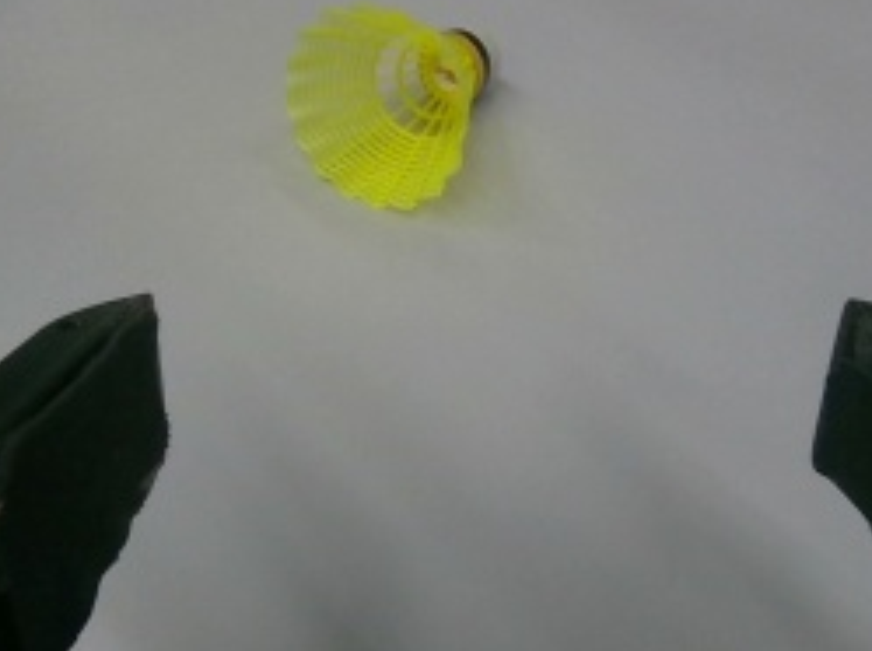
### How about the yellow shuttlecock at (x=386, y=103), does it exceed 4 inches across?
No.

